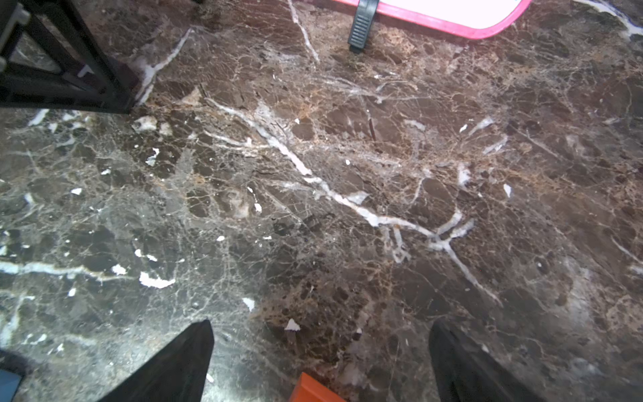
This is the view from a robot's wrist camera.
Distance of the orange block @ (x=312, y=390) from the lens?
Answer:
0.112m.
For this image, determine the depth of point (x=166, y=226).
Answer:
0.144m.
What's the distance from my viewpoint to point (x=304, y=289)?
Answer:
0.136m.
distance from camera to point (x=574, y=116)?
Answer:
0.168m.
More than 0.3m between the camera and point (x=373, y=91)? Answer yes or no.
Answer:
No.
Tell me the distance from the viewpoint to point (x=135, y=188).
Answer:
0.150m.
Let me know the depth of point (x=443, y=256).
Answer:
0.142m.
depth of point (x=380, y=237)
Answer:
0.144m.
